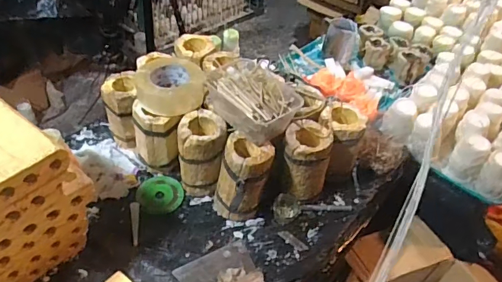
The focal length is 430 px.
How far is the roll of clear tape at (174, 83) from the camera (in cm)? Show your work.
Edges: (134, 81), (205, 81)
Physical size ≈ 14.0 cm
Apparent size = 205 − 134 = 71 px
Distance = focal length × physical size ÷ apparent size = 430 × 14.0 ÷ 71 = 84.8 cm
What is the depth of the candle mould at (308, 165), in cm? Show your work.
Edges: (311, 120), (298, 200)
Physical size ≈ 16.1 cm
Apparent size = √((311 − 298)² + (200 − 120)²) = 81 px
Distance = focal length × physical size ÷ apparent size = 430 × 16.1 ÷ 81 = 85.5 cm
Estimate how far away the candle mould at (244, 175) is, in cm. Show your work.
Edges: (250, 140), (226, 219)
Physical size ≈ 15.3 cm
Apparent size = √((250 − 226)² + (219 − 140)²) = 83 px
Distance = focal length × physical size ÷ apparent size = 430 × 15.3 ÷ 83 = 79.3 cm
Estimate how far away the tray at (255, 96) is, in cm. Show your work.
Edges: (211, 71), (286, 128)
Physical size ≈ 17.8 cm
Apparent size = √((286 − 211)² + (128 − 71)²) = 94 px
Distance = focal length × physical size ÷ apparent size = 430 × 17.8 ÷ 94 = 81.4 cm
